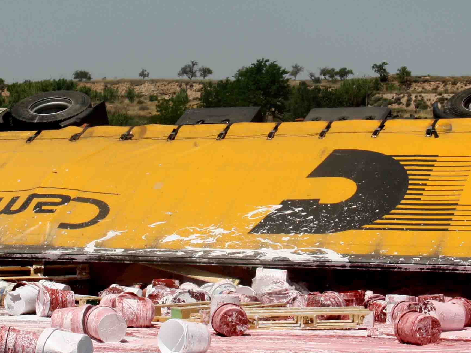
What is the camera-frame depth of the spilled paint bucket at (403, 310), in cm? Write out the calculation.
Edge pixels: (389, 319), (421, 303)
Physical size across the view ≈ 35.0 cm
Size in pixels = √((421 − 389)² + (319 − 303)²) = 36 px
Focal length ≈ 1100 px
Depth = focal length × physical size / size in pixels = 1100 × 35.0 / 36 = 1069.4 cm
